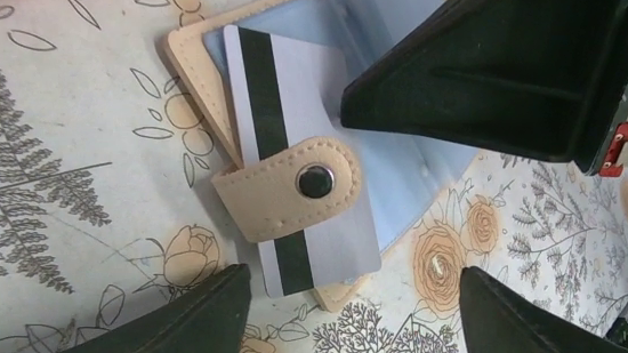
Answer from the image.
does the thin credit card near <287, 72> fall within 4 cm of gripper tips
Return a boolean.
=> False
